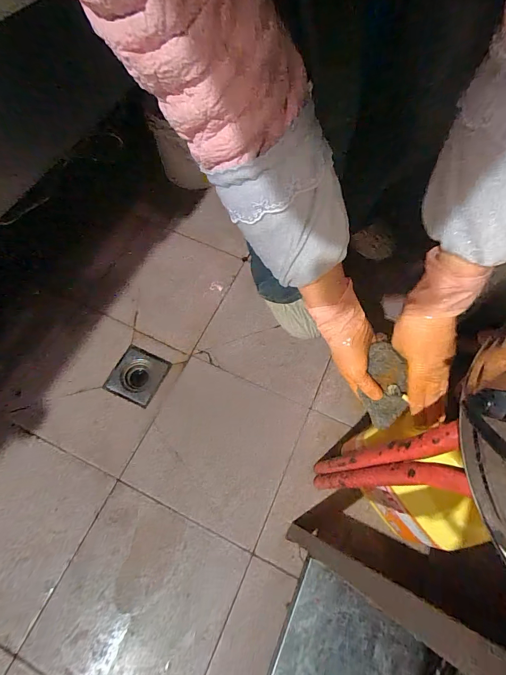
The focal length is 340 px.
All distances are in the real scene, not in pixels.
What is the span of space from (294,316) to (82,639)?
0.721m

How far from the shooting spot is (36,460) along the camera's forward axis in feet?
2.249

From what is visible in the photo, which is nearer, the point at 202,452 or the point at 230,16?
the point at 230,16

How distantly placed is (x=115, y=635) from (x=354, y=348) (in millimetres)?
635

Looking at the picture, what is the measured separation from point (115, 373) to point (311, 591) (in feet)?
1.873

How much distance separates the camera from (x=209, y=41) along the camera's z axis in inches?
8.25

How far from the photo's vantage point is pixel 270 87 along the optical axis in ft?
0.806

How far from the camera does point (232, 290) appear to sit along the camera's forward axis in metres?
0.889

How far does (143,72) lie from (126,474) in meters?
0.675

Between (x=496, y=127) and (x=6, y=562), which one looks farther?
(x=6, y=562)

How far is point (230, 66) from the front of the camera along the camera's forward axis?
0.223 m

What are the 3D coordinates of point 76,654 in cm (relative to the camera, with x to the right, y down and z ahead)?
(-29.8, 53.4, 57.8)

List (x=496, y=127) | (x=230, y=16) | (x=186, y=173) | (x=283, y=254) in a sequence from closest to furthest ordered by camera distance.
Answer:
(x=230, y=16) → (x=496, y=127) → (x=283, y=254) → (x=186, y=173)

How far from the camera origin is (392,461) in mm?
393

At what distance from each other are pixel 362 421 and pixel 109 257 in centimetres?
73.7

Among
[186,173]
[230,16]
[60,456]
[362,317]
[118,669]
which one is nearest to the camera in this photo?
[230,16]

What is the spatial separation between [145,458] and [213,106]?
2.157ft

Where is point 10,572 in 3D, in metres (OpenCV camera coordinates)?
(-0.434, 0.422, 0.614)

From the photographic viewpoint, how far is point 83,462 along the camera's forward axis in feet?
2.301

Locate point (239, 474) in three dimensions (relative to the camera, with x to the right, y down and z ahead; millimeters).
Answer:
(-26, 276, 687)

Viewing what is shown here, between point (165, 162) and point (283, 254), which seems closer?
point (283, 254)

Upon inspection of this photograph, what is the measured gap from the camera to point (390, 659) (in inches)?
18.05

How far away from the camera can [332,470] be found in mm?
591
